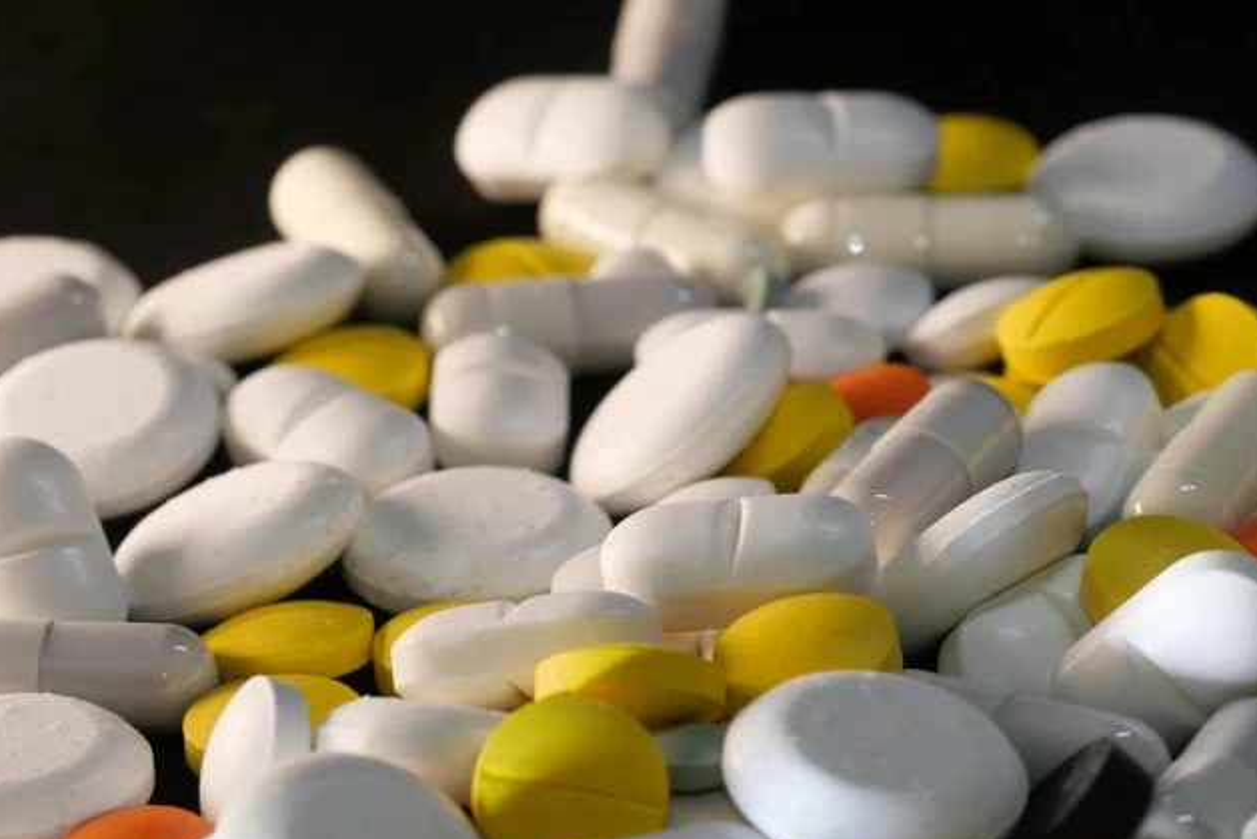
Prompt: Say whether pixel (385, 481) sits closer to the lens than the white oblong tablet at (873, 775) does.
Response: No

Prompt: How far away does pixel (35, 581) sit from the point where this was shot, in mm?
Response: 143 mm

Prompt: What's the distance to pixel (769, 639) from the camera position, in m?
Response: 0.132 m

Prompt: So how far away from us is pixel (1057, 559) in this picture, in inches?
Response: 5.7 in

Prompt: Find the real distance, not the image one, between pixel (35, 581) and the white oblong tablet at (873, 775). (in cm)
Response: 4.8 cm

